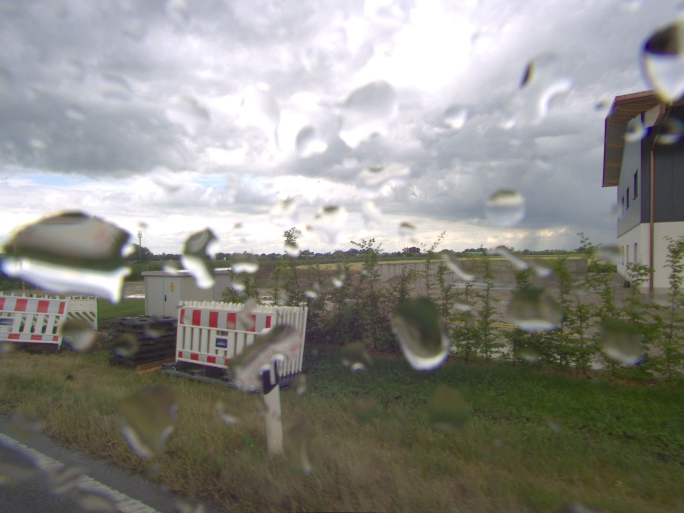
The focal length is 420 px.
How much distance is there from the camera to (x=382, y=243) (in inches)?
296

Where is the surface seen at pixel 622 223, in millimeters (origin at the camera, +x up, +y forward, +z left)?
(2358, 32177, -21245)

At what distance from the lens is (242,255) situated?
9226mm

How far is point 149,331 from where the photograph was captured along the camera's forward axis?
749 cm

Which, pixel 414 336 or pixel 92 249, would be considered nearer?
pixel 414 336

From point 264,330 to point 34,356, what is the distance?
5.25 metres

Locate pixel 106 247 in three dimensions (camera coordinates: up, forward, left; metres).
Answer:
(0.36, 17.77, 10.06)

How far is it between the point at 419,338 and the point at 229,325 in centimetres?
311

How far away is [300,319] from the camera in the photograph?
265 inches

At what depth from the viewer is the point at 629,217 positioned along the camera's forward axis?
86.7 ft

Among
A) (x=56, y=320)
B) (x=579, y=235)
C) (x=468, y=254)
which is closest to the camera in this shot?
(x=579, y=235)

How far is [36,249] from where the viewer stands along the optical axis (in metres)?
20.7

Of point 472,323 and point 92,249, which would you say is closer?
point 472,323

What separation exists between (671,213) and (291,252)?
59.8 feet

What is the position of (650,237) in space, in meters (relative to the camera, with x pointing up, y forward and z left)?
(0.82, 18.74, -13.61)

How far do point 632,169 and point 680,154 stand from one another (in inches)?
226

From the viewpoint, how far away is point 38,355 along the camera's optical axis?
813 centimetres

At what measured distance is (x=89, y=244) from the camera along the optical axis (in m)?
17.6

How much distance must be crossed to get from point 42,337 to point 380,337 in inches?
276

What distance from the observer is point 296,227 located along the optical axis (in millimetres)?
8609

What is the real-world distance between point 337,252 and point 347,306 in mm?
1113

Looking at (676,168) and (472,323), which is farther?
(676,168)

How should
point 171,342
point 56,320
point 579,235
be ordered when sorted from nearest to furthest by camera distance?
point 579,235
point 171,342
point 56,320
